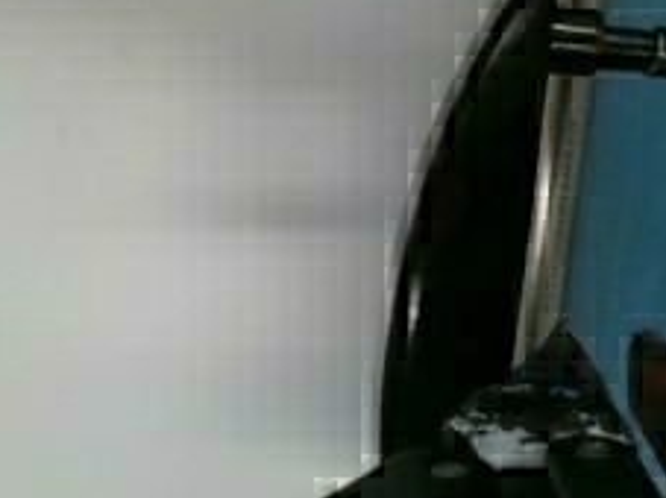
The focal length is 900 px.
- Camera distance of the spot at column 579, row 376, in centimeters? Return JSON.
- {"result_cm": 14.2}
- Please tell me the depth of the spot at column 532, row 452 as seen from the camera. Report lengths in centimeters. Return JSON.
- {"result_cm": 11.3}
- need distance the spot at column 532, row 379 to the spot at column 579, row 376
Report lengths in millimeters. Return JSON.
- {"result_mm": 8}
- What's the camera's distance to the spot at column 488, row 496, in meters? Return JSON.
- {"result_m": 0.110}
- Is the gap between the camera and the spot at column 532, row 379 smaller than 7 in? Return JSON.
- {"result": true}
